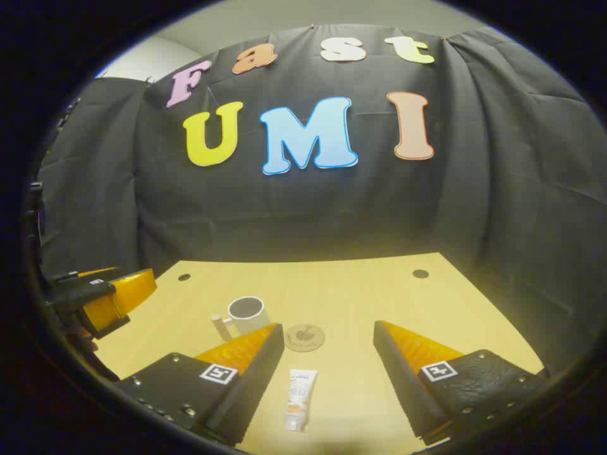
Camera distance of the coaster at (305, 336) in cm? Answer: Estimated at 39.3 centimeters.
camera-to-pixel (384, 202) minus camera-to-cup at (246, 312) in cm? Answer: About 27.2 centimeters.
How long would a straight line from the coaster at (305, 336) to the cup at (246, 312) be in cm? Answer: That's roughly 14.9 centimeters.
